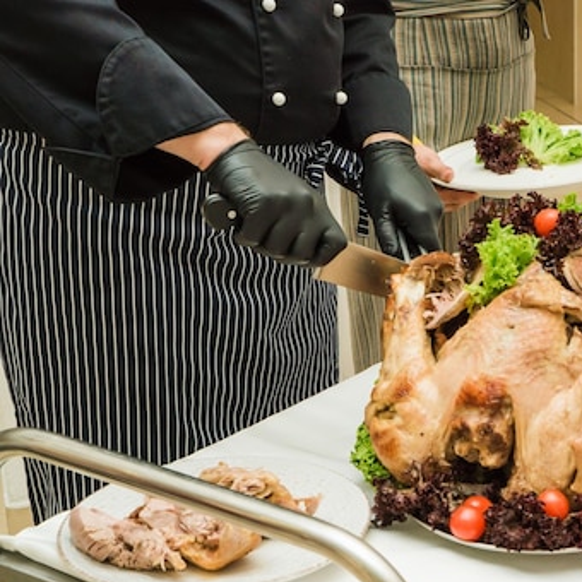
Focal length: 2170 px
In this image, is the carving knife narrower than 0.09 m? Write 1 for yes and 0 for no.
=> 1
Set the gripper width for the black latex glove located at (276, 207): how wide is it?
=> 0.10 m
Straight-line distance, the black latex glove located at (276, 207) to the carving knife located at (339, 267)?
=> 0.13 m
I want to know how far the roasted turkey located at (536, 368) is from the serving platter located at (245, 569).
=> 0.36 m
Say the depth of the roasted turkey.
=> 2.26 m
